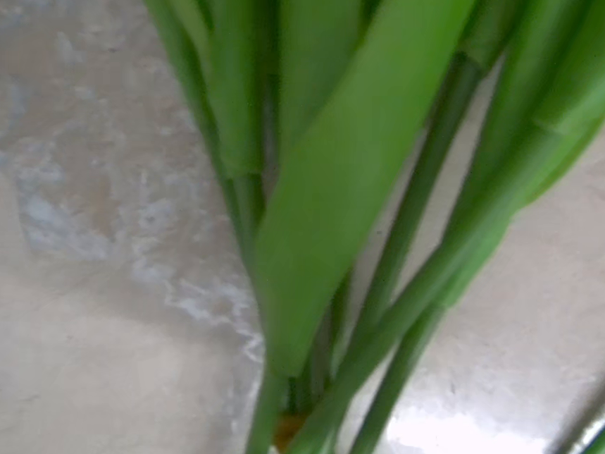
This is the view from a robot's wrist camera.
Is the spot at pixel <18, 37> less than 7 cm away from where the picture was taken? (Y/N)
N
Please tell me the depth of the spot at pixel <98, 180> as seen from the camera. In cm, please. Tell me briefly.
11.4 cm.
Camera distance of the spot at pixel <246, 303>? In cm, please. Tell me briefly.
Roughly 11.6 cm.
